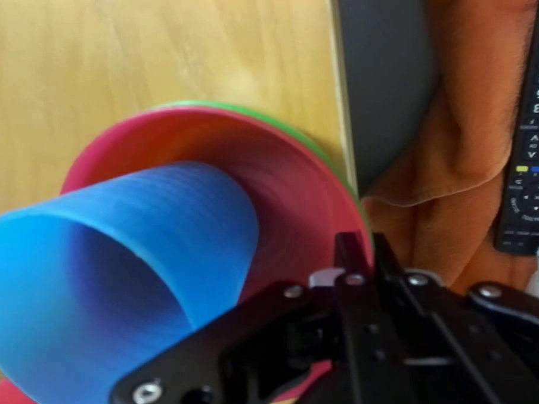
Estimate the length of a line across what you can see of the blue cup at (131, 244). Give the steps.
Real span ≈ 11.1 cm
Edges: (2, 371), (212, 166)
Span in pixels = √((212 - 2)² + (371 - 166)²) = 293 px
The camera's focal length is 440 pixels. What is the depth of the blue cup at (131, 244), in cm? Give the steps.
Distance = focal length · real span / span in pixels = 440 · 11.1 / 293 = 16.7 cm
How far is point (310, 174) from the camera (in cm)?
19.6
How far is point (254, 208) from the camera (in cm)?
21.2
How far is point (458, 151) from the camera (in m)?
0.340
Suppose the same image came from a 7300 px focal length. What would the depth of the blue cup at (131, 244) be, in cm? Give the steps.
Distance = focal length · real span / span in pixels = 7300 · 11.1 / 293 = 276.6 cm
